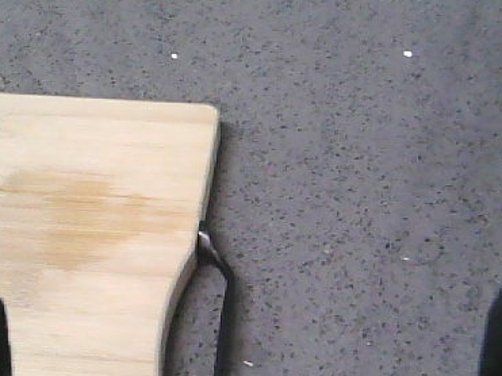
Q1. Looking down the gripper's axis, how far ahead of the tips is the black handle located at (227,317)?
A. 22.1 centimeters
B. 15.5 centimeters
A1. B.

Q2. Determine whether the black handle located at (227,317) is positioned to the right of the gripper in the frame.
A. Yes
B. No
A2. B.

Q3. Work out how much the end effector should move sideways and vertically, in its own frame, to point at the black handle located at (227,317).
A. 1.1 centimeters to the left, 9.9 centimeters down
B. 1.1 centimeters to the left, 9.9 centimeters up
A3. A.

